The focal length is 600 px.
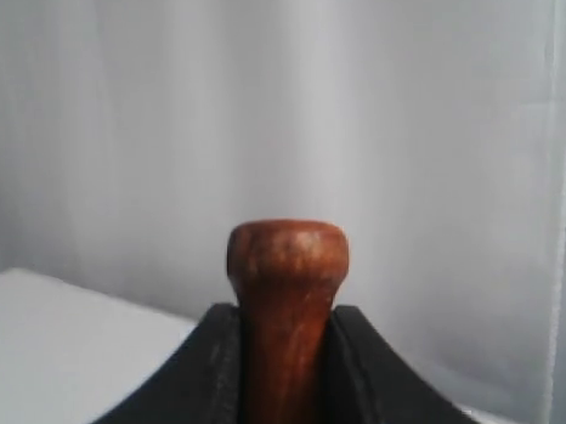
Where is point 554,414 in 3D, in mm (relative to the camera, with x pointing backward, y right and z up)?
(-508, 227, -170)

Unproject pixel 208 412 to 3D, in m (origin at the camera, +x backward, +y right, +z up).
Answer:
(-0.076, -0.009, -0.025)

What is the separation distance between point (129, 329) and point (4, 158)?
399 mm

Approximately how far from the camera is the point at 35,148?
835 mm

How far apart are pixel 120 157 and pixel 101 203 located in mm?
82

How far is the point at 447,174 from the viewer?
516mm

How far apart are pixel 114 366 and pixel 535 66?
17.59 inches

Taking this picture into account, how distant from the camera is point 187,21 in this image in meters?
0.62

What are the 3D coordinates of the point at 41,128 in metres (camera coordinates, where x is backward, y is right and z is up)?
(-0.815, -0.328, 0.114)

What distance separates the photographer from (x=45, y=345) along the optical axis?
62.9 centimetres

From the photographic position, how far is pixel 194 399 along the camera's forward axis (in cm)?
7.8

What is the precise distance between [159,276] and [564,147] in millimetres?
492

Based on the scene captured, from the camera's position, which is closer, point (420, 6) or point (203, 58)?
point (420, 6)

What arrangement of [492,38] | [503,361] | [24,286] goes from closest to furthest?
1. [492,38]
2. [503,361]
3. [24,286]

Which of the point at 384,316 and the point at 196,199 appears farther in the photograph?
the point at 196,199

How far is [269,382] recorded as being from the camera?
0.280ft

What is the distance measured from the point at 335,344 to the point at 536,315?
45.3 cm

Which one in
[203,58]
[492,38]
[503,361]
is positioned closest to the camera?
[492,38]

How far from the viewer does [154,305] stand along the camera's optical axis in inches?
30.55

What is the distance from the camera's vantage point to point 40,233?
88.5 cm

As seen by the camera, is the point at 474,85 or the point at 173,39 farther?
the point at 173,39

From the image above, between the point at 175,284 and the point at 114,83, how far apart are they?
10.03 inches

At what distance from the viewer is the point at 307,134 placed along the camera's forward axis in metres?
0.58
